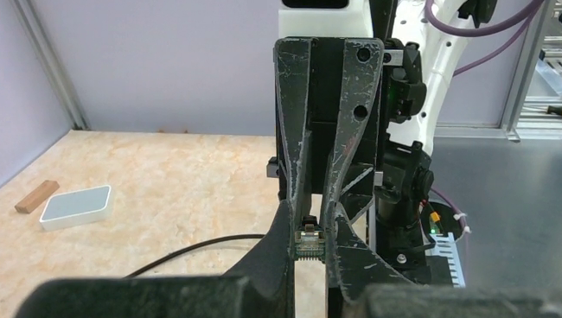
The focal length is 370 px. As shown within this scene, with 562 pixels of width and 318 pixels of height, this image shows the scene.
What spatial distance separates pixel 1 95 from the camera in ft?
2.643

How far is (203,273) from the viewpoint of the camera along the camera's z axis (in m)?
0.550

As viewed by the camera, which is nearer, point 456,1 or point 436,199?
point 456,1

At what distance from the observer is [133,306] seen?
0.113 ft

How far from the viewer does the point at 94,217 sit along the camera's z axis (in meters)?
0.662

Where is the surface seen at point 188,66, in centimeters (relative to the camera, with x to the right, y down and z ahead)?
(-20.2, -20.6, 85.1)

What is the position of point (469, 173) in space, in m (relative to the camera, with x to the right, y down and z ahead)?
(0.353, 0.026, 0.666)

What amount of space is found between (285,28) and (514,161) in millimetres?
639

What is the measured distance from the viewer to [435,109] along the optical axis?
1.587ft

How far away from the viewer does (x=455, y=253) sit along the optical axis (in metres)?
0.522

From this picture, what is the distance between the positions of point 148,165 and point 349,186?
0.650 metres

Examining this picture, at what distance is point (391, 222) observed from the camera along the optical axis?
544 mm

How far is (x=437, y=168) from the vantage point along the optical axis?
0.685 m

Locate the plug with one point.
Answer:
(311, 243)

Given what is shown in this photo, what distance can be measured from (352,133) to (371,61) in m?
0.041

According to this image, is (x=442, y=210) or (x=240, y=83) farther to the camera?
(x=240, y=83)

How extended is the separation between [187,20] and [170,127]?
11.04 inches

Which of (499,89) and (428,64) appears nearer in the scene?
(428,64)
